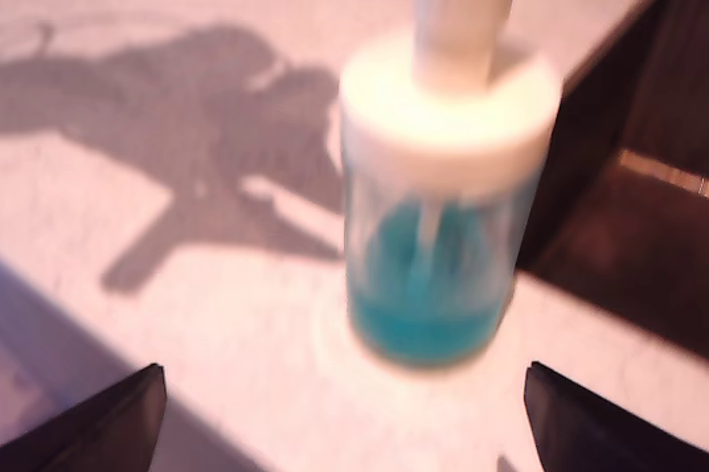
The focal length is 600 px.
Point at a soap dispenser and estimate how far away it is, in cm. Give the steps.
Pixel: (449, 106)
Edges: (343, 150), (546, 150)
Size in pixels = 546 - 343 = 203 px
True size ~ 5.7 cm
Depth = focal length * true size / size in pixels = 600 * 5.7 / 203 = 16.8 cm
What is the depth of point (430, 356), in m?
0.220
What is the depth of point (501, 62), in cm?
17.4
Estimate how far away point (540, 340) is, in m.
0.251
